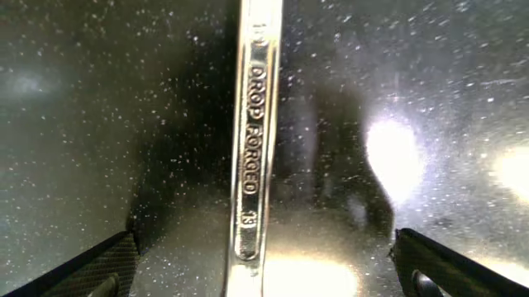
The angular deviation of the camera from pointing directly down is 18°.
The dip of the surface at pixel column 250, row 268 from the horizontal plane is 3°.
